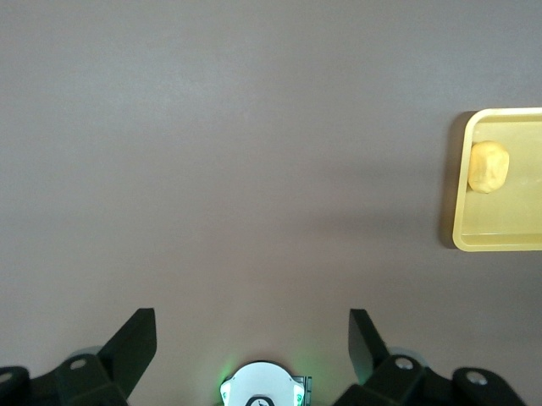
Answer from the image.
What's the camera depth reading for the tray? I need it in millimeters. A rough figure will do.
=> about 624mm
How long does the potato measure from end to end? I need it in millimeters. A rough figure will do.
=> about 89mm
Depth estimate for the potato, please. I need it in millimeters. A rough figure will do.
=> about 569mm
